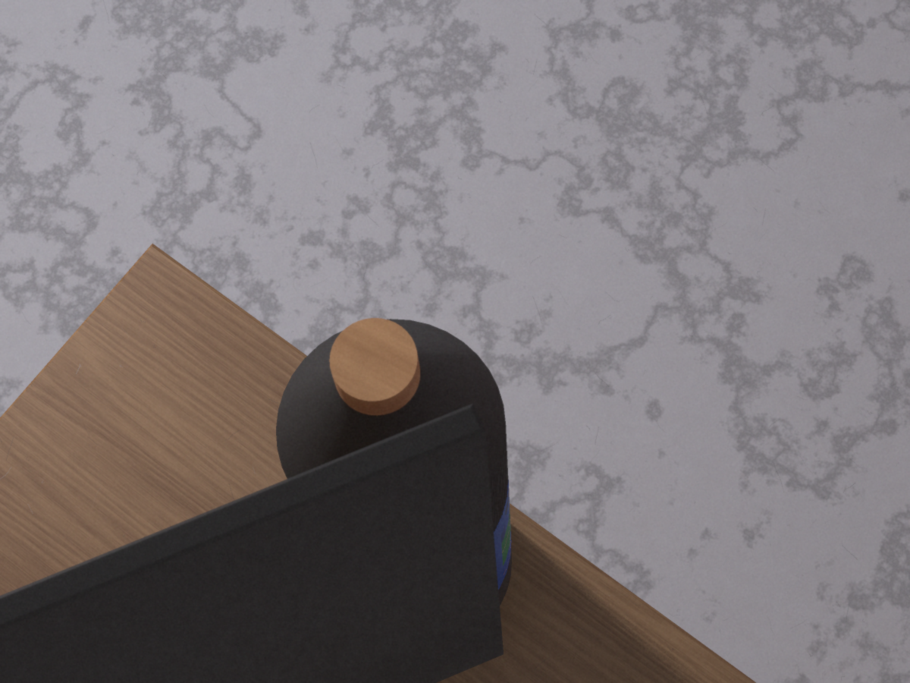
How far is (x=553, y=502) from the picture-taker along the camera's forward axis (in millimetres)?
1810

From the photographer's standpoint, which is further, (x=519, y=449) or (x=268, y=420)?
(x=519, y=449)

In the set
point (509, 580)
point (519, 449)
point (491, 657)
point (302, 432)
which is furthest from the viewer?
point (519, 449)

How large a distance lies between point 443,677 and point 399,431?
0.152 m

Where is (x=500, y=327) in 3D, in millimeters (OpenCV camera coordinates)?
(48, -15, 1877)

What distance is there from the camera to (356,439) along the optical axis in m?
0.629

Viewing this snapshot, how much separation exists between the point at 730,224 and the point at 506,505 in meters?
1.203

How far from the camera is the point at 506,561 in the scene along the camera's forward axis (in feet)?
2.728

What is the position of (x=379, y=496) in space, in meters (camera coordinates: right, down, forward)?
(-0.019, 0.040, 0.454)

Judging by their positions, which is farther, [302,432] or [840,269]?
[840,269]

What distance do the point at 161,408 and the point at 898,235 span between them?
1160 millimetres

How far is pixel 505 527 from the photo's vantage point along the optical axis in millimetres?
776

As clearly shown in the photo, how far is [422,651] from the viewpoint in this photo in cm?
66.4

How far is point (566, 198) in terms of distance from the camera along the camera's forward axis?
6.312 ft

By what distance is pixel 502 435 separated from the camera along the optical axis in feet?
2.205

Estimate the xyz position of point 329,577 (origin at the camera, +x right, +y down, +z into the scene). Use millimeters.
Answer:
(-36, 67, 508)

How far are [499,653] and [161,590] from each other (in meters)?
0.305

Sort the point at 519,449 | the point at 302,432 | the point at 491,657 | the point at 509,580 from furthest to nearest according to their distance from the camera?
the point at 519,449 → the point at 509,580 → the point at 491,657 → the point at 302,432

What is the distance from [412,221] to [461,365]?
126.9 cm

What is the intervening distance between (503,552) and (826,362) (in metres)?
1.110

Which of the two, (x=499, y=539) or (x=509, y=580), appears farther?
(x=509, y=580)

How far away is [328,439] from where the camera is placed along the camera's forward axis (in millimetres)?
639

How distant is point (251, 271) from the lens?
75.19 inches
